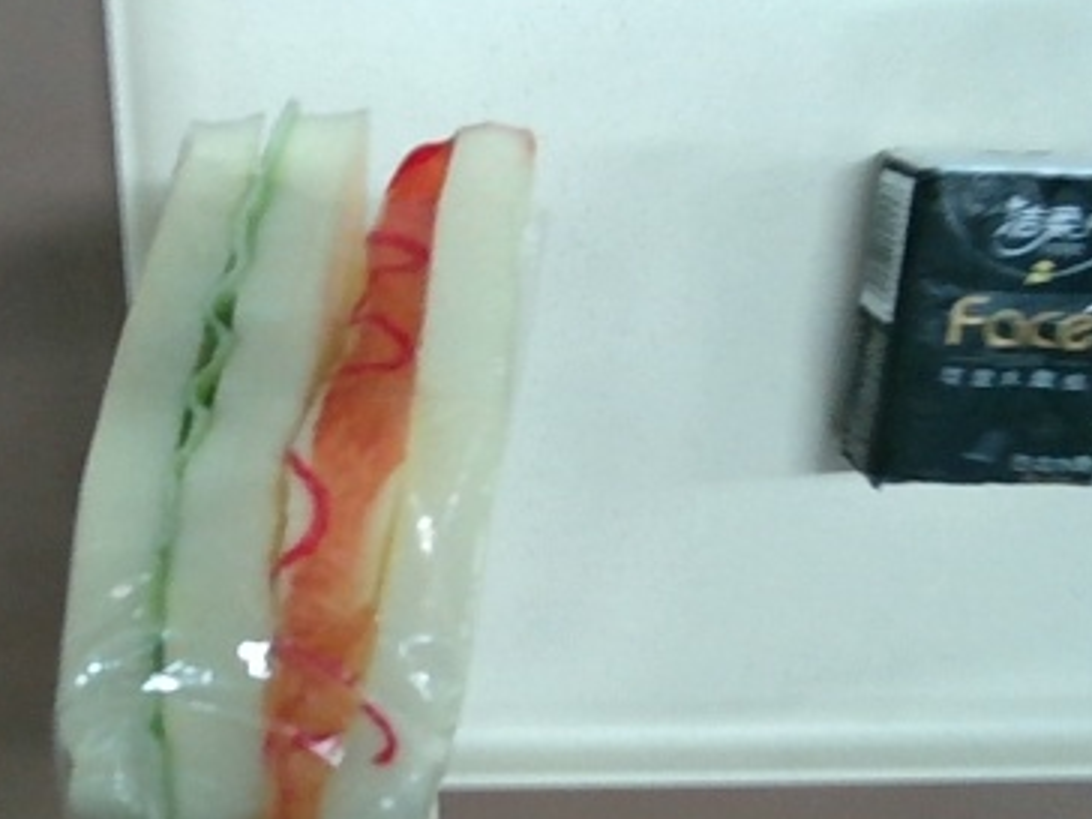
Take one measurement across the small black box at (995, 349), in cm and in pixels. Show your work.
Real size ≈ 7.1 cm
Edge pixels: (977, 480), (1022, 159)
Size in pixels = sqrt((1022 - 977)^2 + (480 - 159)^2) = 324 px
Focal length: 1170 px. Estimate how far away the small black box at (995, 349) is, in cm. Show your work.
Depth = focal length * real size / size in pixels = 1170 * 7.1 / 324 = 25.6 cm
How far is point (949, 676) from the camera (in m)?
0.312
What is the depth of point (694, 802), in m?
0.326
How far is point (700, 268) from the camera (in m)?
0.275
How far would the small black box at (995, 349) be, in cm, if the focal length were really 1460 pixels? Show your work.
Depth = focal length * real size / size in pixels = 1460 * 7.1 / 324 = 32.0 cm
